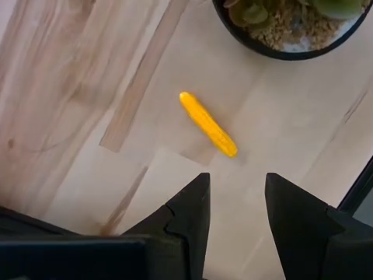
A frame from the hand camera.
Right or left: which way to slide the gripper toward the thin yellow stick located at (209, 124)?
Left, as far as I can tell.
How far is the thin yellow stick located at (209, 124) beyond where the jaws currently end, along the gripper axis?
Roughly 97 millimetres.
